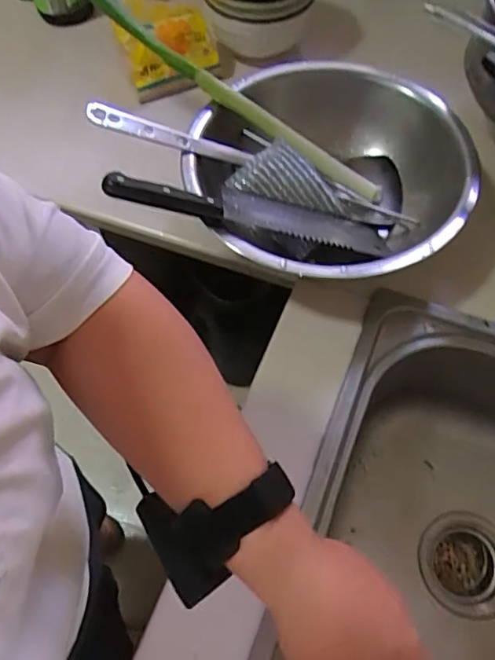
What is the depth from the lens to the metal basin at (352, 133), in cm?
57.8
